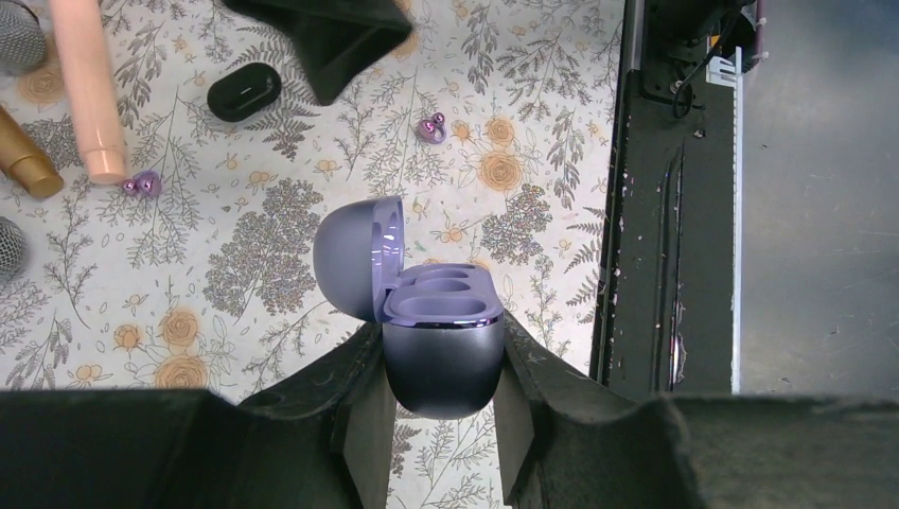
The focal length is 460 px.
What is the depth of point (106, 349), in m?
0.357
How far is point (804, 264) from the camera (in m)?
0.457
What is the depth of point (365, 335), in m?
0.114
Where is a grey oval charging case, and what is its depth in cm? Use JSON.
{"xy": [435, 304], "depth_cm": 9.9}
